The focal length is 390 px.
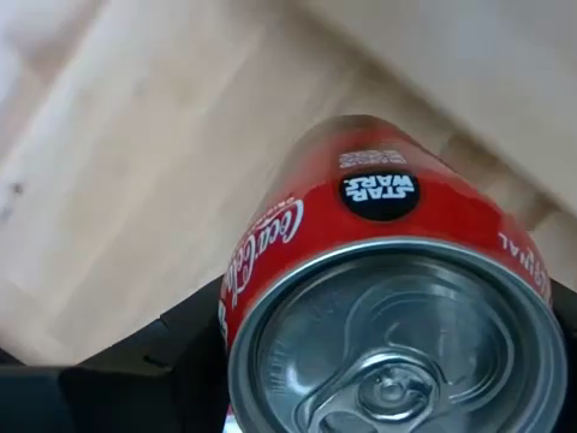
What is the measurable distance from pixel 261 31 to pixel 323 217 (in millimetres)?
213

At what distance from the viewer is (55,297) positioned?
0.949 ft

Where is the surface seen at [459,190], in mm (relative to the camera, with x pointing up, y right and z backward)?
(4, 29, -65)

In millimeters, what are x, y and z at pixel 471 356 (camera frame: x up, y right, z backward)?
(-23, 30, -62)

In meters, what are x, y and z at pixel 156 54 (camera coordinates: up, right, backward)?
(0.102, -0.083, -0.249)

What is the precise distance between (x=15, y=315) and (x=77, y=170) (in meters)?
0.124

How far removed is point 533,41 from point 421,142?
80 mm

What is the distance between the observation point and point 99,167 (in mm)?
267

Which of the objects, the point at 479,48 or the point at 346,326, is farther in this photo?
the point at 479,48

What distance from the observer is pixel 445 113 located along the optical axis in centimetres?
20.5

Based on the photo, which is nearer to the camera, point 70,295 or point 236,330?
point 236,330

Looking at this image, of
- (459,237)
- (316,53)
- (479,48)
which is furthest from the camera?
(316,53)

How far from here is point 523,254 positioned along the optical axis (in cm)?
6.2

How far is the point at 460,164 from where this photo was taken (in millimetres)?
251

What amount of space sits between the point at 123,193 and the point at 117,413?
0.833 ft

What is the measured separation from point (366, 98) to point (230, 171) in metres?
0.100

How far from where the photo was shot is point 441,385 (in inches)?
2.47

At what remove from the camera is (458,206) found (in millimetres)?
62

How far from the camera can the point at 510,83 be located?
0.649 ft

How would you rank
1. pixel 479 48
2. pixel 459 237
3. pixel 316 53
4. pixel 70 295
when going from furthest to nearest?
pixel 70 295 > pixel 316 53 > pixel 479 48 > pixel 459 237

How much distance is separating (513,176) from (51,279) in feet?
1.083

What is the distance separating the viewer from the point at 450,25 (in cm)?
19.5
